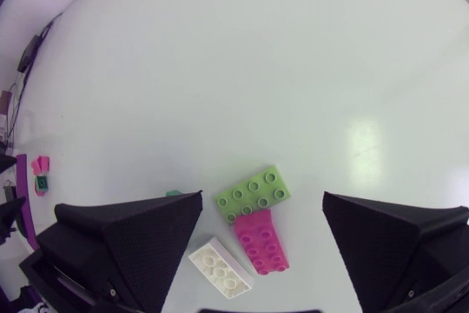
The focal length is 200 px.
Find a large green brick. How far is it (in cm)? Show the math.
Location: (261, 190)
Endpoints: (244, 181), (258, 210)
Size in the image = sqrt((258 - 244)^2 + (210 - 181)^2) = 32 px
Real size: about 2.9 cm
Distance from the camera = focal length * real size / size in the image = 200 * 2.9 / 32 = 18.1 cm
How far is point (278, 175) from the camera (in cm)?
17.0
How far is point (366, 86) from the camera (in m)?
0.185
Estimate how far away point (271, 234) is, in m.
0.147
